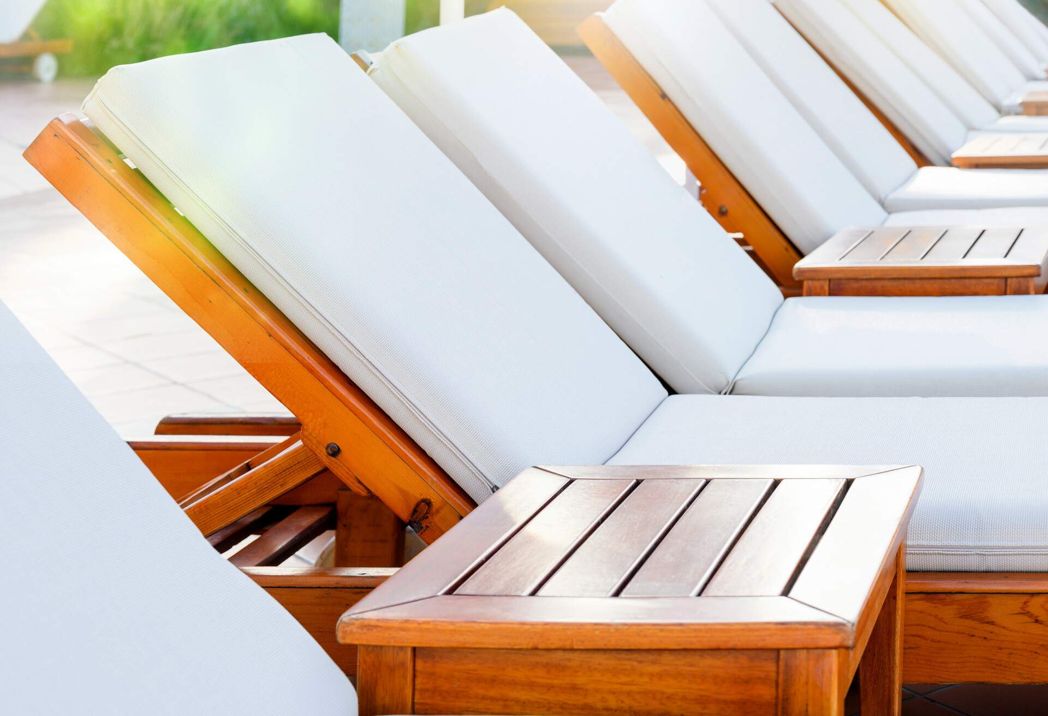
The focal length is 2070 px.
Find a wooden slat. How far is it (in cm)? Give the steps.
Pixel: (599, 622)
Opposite edges: (339, 622), (850, 626)
Apparent span = √((850 − 339)² + (626 − 622)²) = 511 px
Actual span ≈ 44.2 cm
Depth = focal length × actual span ÷ apparent span = 2070 × 44.2 ÷ 511 = 179.0 cm
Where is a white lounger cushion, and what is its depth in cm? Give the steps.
Pixel: (381, 252)
Opposite edges: (155, 60), (612, 450)
Apparent span = √((612 − 155)² + (450 − 60)²) = 601 px
Actual span ≈ 70.7 cm
Depth = focal length × actual span ÷ apparent span = 2070 × 70.7 ÷ 601 = 243.5 cm
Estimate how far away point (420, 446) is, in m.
2.37
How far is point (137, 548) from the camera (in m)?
1.83
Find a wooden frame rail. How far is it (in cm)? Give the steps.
Pixel: (248, 328)
Opposite edges: (46, 127), (448, 526)
Apparent span = √((448 − 46)² + (526 − 127)²) = 566 px
Actual span ≈ 64.6 cm
Depth = focal length × actual span ÷ apparent span = 2070 × 64.6 ÷ 566 = 236.3 cm
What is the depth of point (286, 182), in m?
2.39
